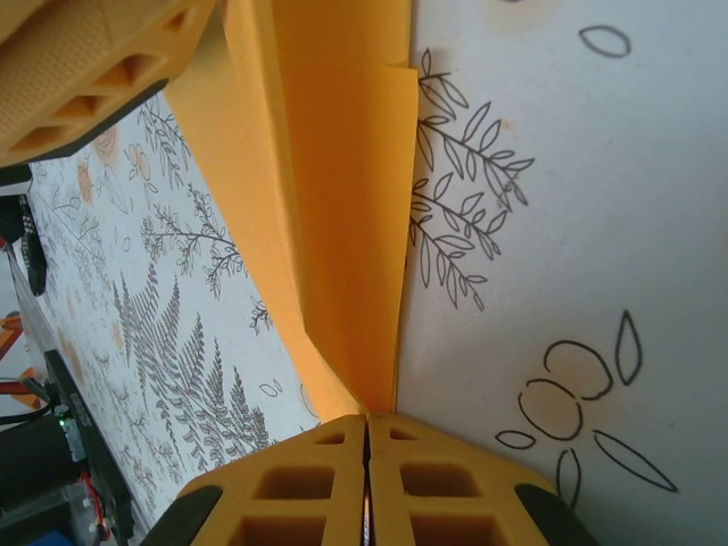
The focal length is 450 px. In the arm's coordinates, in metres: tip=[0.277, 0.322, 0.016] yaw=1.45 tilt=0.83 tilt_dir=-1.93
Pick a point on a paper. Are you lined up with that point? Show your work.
Paper: pixel (341, 205)
Spot straight below the gripper: (377, 430)
Gap right in the picture ≈ -0.004 m
Gap up in the picture ≈ 0.048 m
Picture right, in the arm's axes = (cos(yaw), sin(yaw)) = (cos(1.45), sin(1.45)) = (0.121, 0.993)
Picture up, in the arm's axes = (-sin(yaw), cos(yaw)) = (-0.993, 0.121)
Move = gap right * picture right + gap up * picture up = -0.004 * (0.121, 0.993) + 0.048 * (-0.993, 0.121) = (-0.048, 0.002) m
New position = tip + move = (0.277, 0.322) + (-0.048, 0.002) = (0.229, 0.324) m
Distance to move = sqrt((-0.048)^2 + 0.002^2) = 0.048 m
Lined up (within 0.02 m)? 0.048 >= 0.02, so no
